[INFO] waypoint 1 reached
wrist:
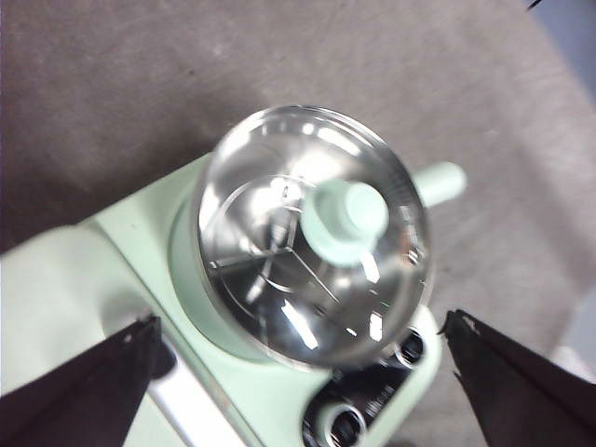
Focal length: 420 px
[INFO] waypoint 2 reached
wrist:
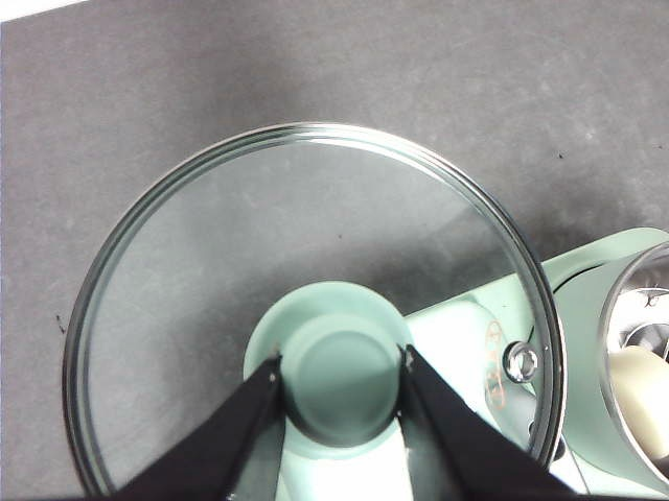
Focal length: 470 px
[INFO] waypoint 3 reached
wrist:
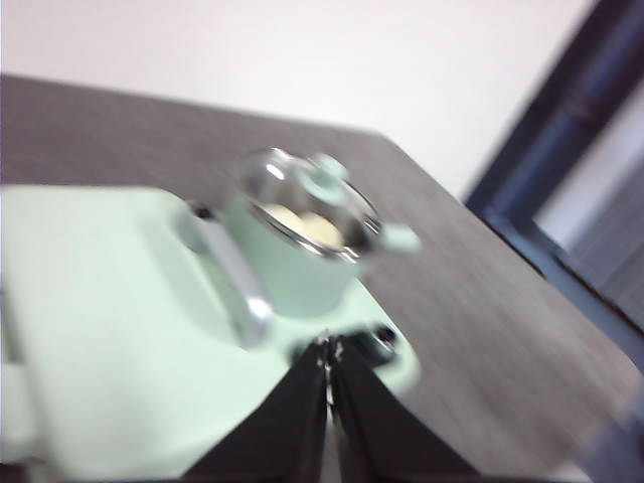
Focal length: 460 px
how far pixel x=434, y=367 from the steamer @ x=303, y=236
0.288 meters.

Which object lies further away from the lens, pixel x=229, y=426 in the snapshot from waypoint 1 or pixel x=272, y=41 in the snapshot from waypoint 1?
Pixel x=272, y=41 in the snapshot from waypoint 1.

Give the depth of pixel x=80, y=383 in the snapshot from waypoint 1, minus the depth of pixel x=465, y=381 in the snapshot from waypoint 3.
-0.489 meters.

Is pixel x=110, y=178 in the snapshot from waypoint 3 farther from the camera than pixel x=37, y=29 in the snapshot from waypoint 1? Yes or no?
Yes.

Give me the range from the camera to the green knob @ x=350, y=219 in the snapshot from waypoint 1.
0.211 meters.

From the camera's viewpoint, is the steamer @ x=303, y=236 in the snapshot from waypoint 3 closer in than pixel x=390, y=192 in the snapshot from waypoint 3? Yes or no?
Yes.

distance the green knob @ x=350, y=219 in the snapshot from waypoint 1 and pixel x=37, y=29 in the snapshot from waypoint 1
0.321 meters.

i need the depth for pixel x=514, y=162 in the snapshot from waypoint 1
0.577 meters.

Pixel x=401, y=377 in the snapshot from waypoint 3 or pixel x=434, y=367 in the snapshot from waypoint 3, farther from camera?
Pixel x=434, y=367 in the snapshot from waypoint 3.

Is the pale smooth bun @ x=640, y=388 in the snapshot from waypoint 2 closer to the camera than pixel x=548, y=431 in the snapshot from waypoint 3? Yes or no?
Yes.

